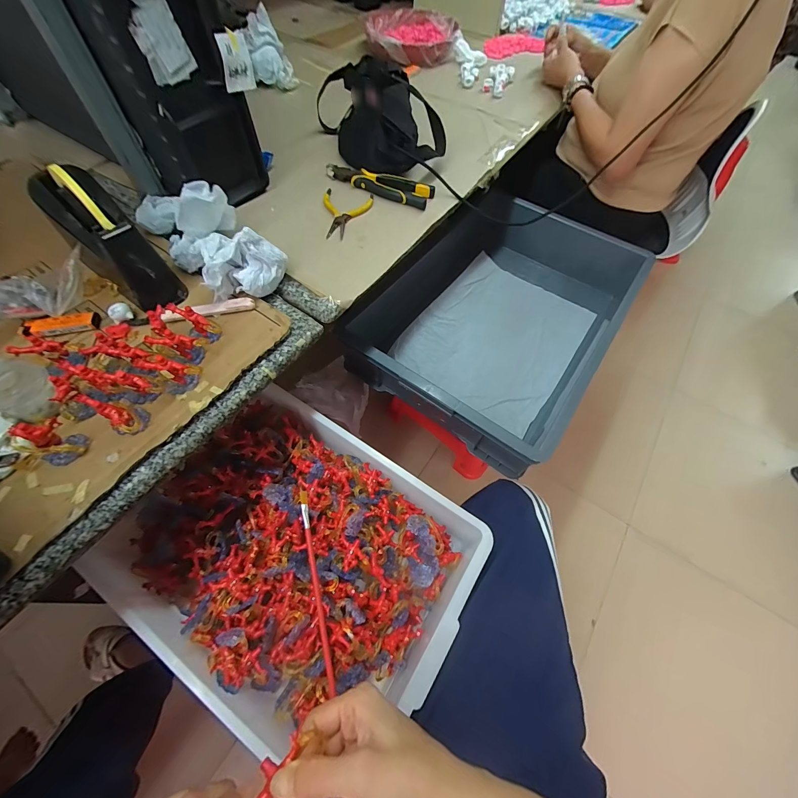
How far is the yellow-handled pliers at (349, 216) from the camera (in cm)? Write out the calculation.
Edges: (328, 188), (328, 239)
Physical size across the line of sight ~ 8.2 cm
Size in the image = 239 - 188 = 51 px
Focal length ~ 350 px
Distance from the camera = focal length * physical size / size in the image = 350 * 8.2 / 51 = 56.3 cm
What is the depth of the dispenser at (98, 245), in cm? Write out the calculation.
Edges: (46, 166), (164, 307)
Physical size across the line of sight ~ 22.3 cm
Size in the image = sqrt((164 - 46)**2 + (307 - 166)**2) = 184 px
Distance from the camera = focal length * physical size / size in the image = 350 * 22.3 / 184 = 42.4 cm
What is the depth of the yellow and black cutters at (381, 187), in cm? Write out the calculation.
Edges: (326, 169), (432, 199)
Physical size across the line of sight ~ 19.0 cm
Size in the image = sqrt((432 - 326)**2 + (199 - 169)**2) = 110 px
Distance from the camera = focal length * physical size / size in the image = 350 * 19.0 / 110 = 60.5 cm
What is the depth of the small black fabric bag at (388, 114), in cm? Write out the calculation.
Edges: (342, 66), (411, 168)
Physical size across the line of sight ~ 22.3 cm
Size in the image = sqrt((411 - 342)**2 + (168 - 66)**2) = 123 px
Distance from the camera = focal length * physical size / size in the image = 350 * 22.3 / 123 = 63.5 cm
